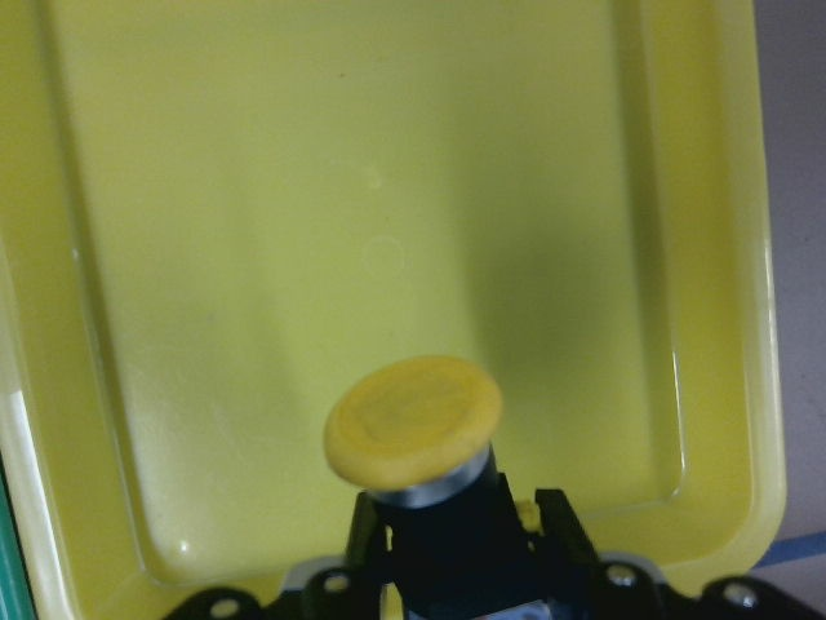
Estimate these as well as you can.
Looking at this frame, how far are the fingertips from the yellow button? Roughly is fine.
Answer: It's 4 centimetres.
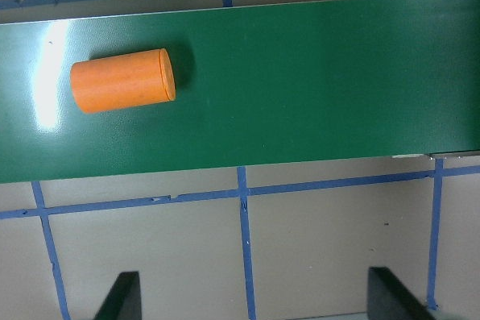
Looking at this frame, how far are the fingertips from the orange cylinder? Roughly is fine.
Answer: It's 21 centimetres.
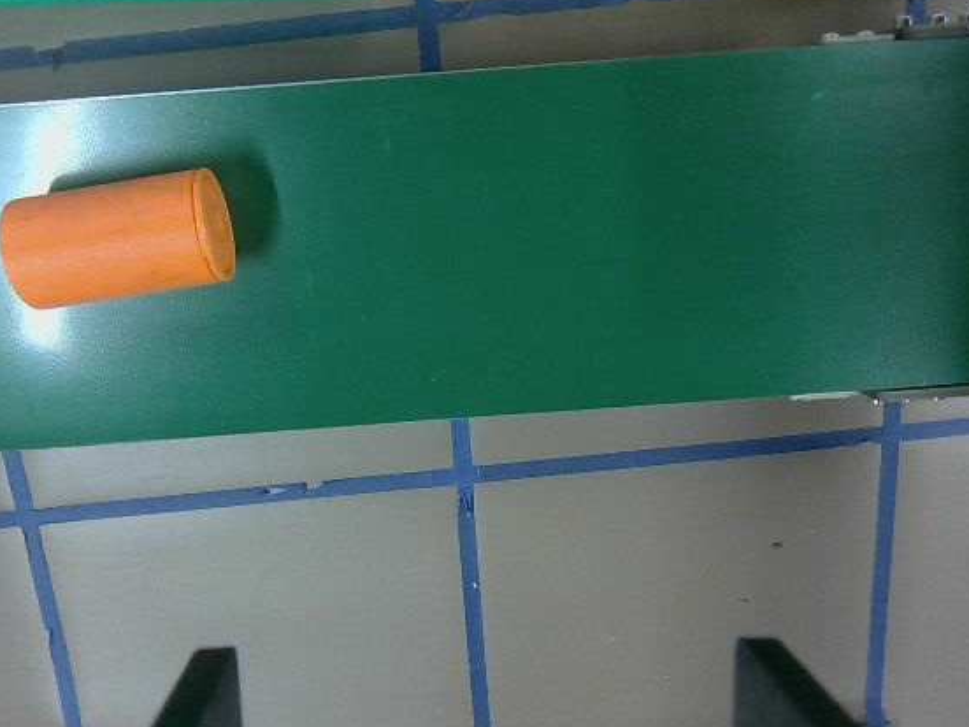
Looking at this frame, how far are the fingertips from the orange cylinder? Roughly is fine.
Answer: It's 23 centimetres.
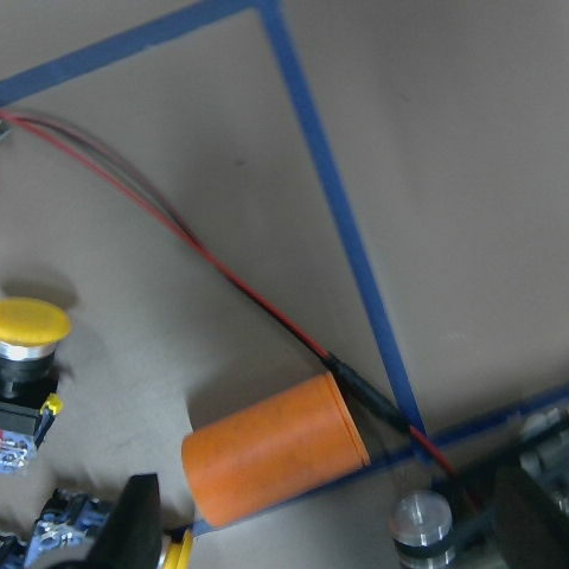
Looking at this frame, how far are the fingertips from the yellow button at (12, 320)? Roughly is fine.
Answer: It's 16 centimetres.
